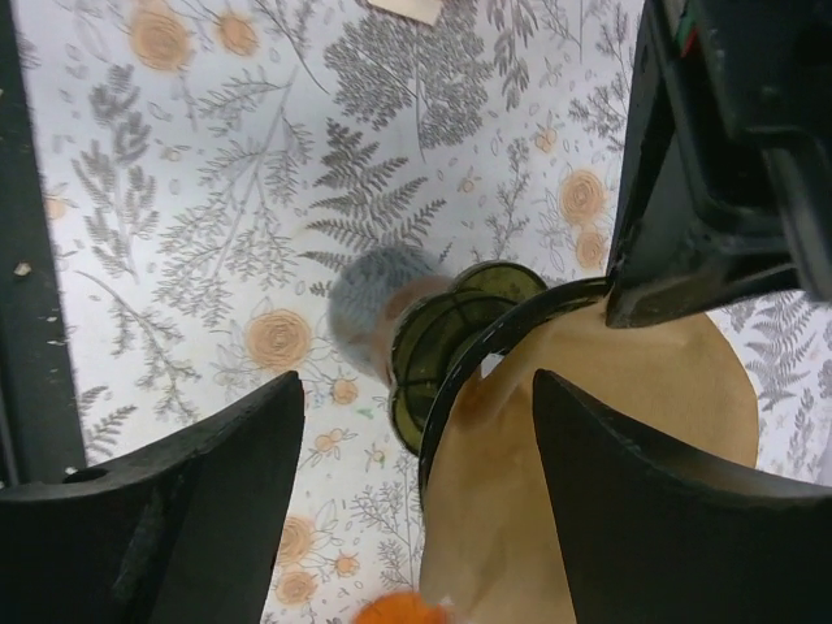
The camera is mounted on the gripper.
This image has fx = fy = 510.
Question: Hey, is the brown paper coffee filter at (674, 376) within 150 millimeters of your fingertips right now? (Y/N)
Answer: Y.

